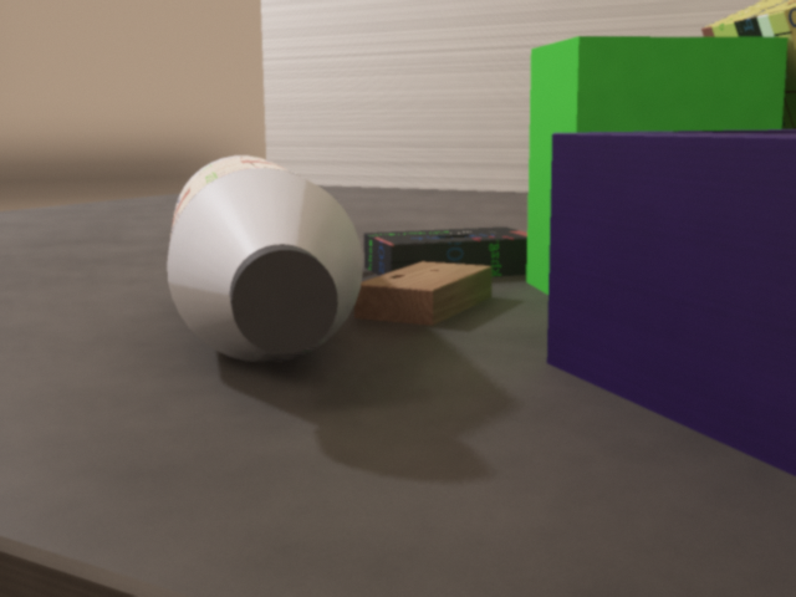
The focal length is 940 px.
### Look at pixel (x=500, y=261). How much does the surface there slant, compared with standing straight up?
0°

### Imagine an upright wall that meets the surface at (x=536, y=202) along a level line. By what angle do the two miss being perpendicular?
90°

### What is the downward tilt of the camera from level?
11°

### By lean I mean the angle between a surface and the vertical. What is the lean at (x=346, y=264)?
6°

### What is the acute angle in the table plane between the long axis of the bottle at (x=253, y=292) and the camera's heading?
12°

